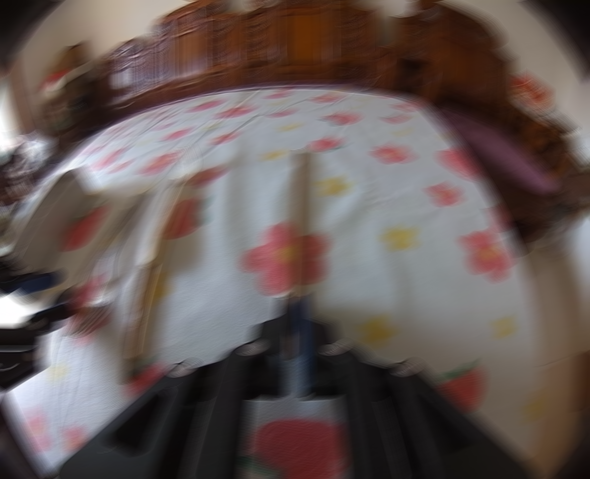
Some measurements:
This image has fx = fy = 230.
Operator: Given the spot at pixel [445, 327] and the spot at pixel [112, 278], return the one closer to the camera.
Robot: the spot at pixel [445, 327]
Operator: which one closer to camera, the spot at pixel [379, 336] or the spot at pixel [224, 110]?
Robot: the spot at pixel [379, 336]
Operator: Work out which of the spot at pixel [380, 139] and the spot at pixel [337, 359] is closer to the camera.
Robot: the spot at pixel [337, 359]
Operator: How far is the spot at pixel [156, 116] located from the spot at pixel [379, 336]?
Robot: 65.7 centimeters
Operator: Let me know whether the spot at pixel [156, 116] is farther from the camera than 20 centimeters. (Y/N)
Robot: Y
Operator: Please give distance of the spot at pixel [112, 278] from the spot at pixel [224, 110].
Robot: 36.5 centimeters
